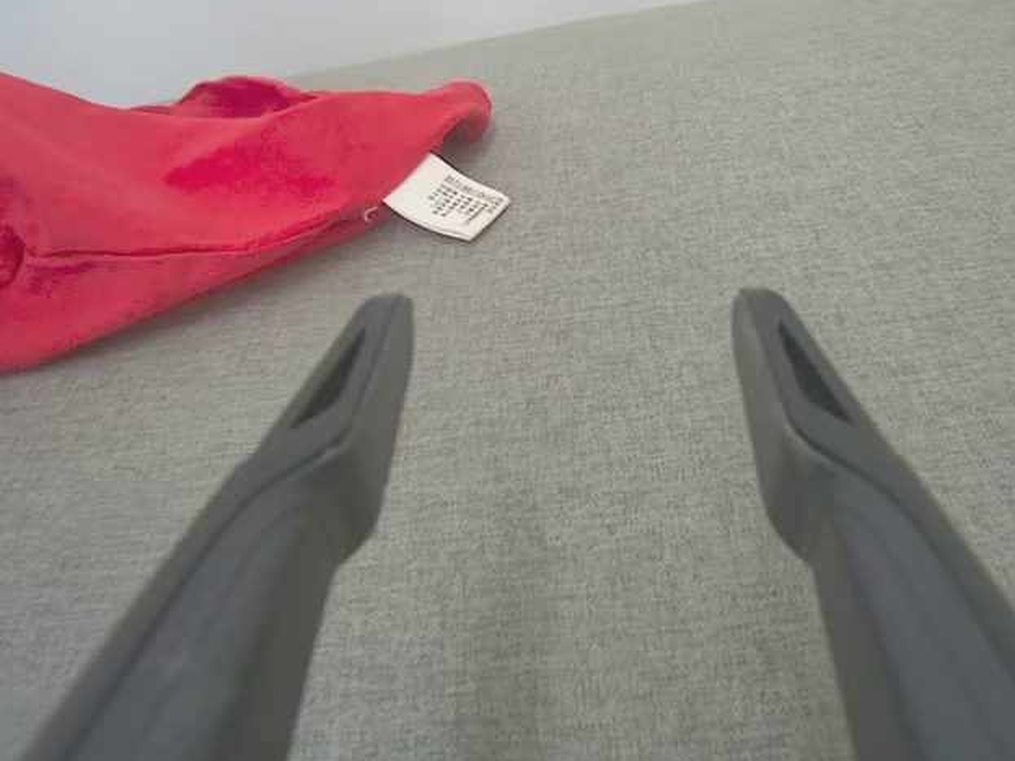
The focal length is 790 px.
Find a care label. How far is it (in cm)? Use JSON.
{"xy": [447, 202], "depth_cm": 25.6}
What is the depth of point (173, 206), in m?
0.239
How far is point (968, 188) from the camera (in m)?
0.232
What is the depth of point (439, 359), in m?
0.211
